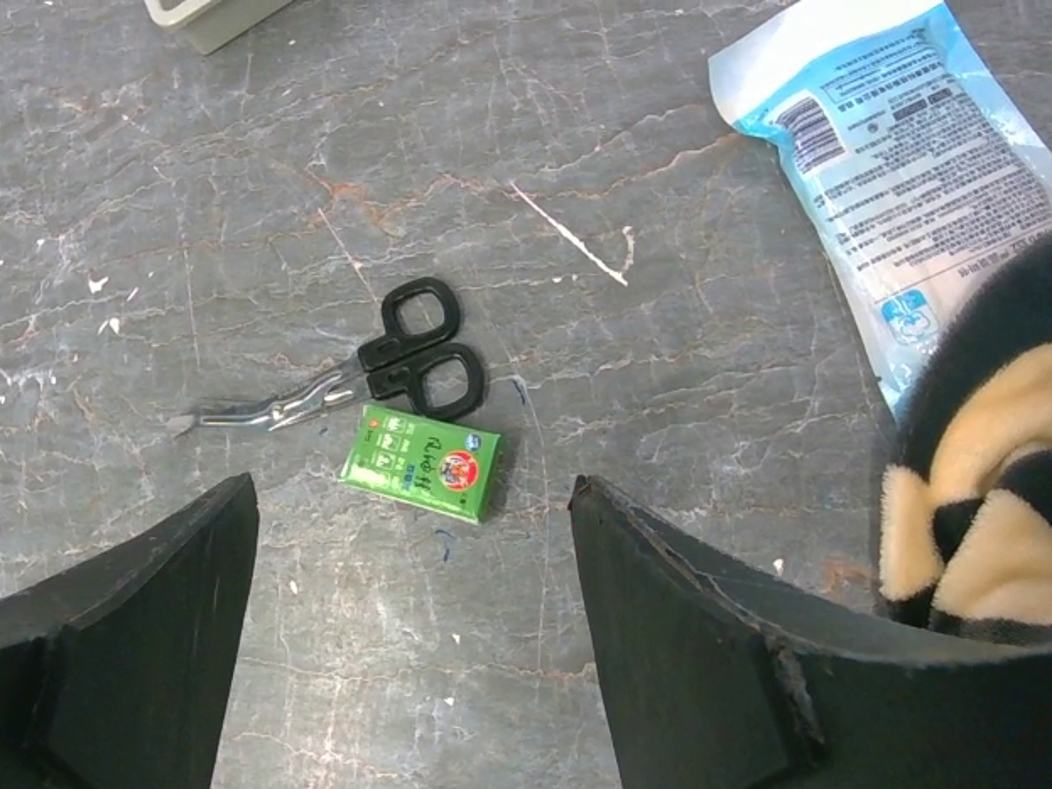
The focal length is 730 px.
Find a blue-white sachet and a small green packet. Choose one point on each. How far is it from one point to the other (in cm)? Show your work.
Blue-white sachet: pixel (924, 169), depth: about 26.1 cm
Small green packet: pixel (421, 462), depth: about 28.5 cm
Difference across the image: about 21.1 cm
Depth difference = 28.5 - 26.1 = 2.4 cm
Distance = sqrt(difference across the image^2 + depth difference^2) = sqrt(21.1^2 + 2.4^2) = 21.2 cm
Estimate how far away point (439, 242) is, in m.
0.32
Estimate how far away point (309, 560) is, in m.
0.31
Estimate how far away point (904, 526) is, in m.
0.25
